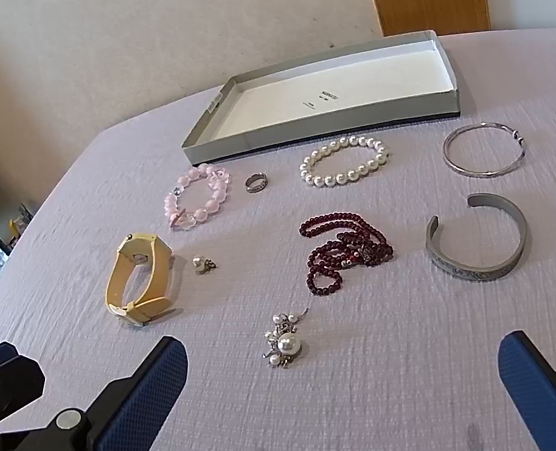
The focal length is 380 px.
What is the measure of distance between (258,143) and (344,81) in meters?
0.148

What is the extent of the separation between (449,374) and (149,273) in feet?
0.849

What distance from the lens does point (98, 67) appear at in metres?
0.653

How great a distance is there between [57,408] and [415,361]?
0.963 ft

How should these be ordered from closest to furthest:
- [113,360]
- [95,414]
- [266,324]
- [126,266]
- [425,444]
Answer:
[95,414]
[425,444]
[266,324]
[113,360]
[126,266]

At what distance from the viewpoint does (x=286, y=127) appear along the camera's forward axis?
0.362 meters

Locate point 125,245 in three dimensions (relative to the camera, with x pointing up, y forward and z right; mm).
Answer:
(-17, 310, -134)

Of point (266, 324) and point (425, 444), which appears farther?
point (266, 324)

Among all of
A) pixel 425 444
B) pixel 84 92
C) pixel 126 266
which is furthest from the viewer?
pixel 84 92

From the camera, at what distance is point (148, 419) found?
0.288ft

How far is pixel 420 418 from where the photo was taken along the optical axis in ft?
0.525

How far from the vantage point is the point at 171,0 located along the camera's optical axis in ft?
1.743

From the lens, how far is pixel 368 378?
18.7 centimetres

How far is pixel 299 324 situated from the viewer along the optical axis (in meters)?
0.230

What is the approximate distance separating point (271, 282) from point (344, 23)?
1.437 ft

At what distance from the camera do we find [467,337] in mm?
178

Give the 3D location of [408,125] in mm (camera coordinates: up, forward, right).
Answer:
(95, 330, 120)

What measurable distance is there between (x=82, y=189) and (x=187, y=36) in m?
0.306

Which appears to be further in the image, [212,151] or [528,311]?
[212,151]

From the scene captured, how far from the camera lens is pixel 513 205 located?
21.6 cm

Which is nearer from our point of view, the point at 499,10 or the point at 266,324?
the point at 266,324

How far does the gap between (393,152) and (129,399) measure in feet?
0.943

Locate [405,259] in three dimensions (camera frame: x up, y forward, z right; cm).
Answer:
(-2.2, 23.1, 8.1)
